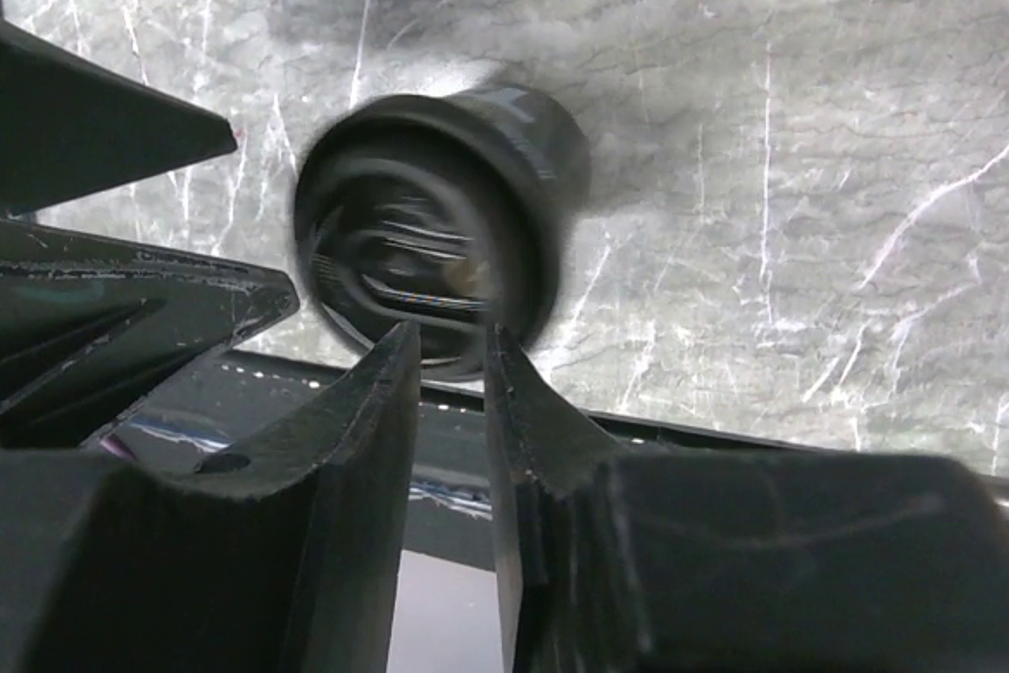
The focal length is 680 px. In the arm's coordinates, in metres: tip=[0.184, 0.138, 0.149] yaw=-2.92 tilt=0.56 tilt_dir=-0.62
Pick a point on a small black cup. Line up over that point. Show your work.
Small black cup: pixel (435, 204)
Where the gripper would land: (506, 269)
Error right in the picture ≈ -0.019 m
Error up in the picture ≈ 0.016 m
Picture right, in the arm's axes = (cos(yaw), sin(yaw)) = (cos(-2.92), sin(-2.92)) = (-0.976, -0.220)
Picture up, in the arm's axes = (-sin(yaw), cos(yaw)) = (0.220, -0.976)
Move = error right × picture right + error up × picture up = -0.019 × (-0.976, -0.220) + 0.016 × (0.220, -0.976) = (0.022, -0.011) m
New position = tip + move = (0.184, 0.138) + (0.022, -0.011) = (0.206, 0.127) m
Length of the move = √(0.022² + (-0.011)²) = 0.025 m
Already lined up (within 0.02 m)? 0.025 ≥ 0.02, so no
